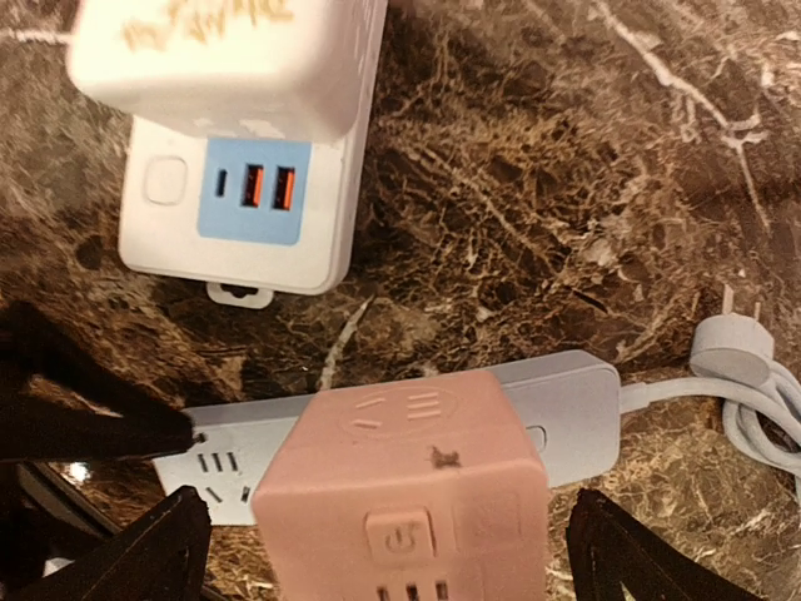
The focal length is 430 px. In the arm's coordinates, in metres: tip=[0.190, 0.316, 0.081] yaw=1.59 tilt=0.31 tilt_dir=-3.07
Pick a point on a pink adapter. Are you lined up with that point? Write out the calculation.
Pink adapter: at (402, 491)
Spot straight below the gripper: (390, 519)
Gap right in the image: about 0.002 m
Gap up in the image: about 0.020 m
Image right, in the arm's axes = (cos(yaw), sin(yaw)) = (cos(1.59), sin(1.59)) = (-0.019, 1.000)
Image up, in the arm's axes = (-sin(yaw), cos(yaw)) = (-1.000, -0.019)
Move = gap right * image right + gap up * image up = 0.002 * (-0.019, 1.000) + 0.020 * (-1.000, -0.019) = (-0.020, 0.002) m
Goal = tip + move = (0.190, 0.316) + (-0.020, 0.002) = (0.170, 0.318) m
Distance to move = sqrt((-0.020)^2 + 0.002^2) = 0.02010 m
Lined up (within 0.02 m)? 0.02010 >= 0.02, so no
